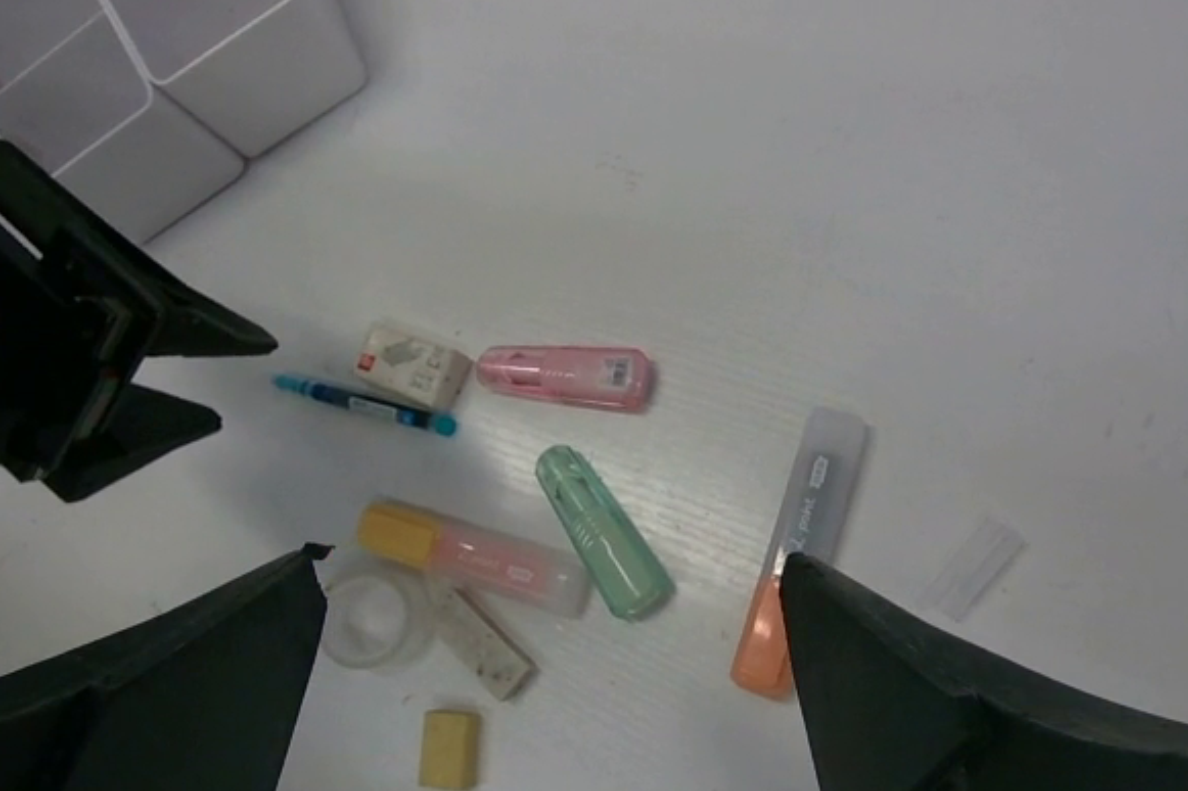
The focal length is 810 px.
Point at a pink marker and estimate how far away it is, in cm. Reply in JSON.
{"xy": [569, 375], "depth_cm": 36.4}
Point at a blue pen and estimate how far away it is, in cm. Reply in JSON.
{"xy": [324, 393], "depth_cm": 41.6}
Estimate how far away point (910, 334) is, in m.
0.330
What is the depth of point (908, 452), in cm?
32.0
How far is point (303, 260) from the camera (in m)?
0.450
